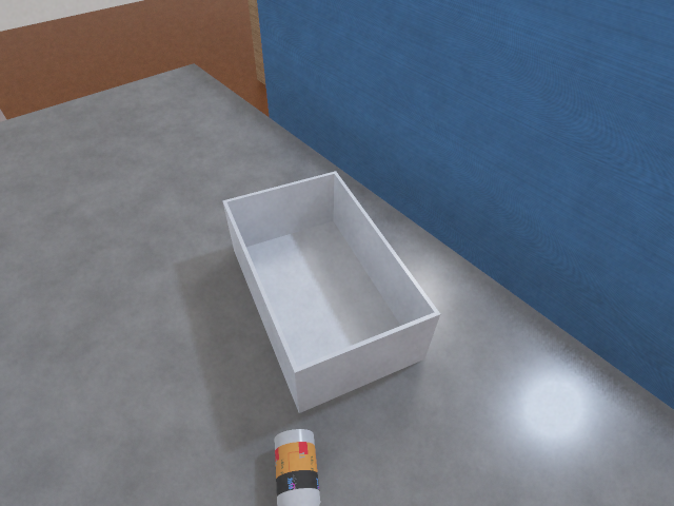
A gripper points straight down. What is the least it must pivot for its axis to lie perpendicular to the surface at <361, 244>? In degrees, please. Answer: 90
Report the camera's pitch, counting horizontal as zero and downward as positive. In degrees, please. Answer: 48
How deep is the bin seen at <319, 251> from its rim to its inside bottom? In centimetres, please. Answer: 11
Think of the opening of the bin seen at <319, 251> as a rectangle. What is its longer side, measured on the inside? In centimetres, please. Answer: 32
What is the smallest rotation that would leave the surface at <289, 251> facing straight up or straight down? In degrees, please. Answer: 0
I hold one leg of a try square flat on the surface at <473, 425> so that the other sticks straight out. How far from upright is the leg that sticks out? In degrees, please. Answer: 0
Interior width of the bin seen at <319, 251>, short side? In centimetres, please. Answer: 19
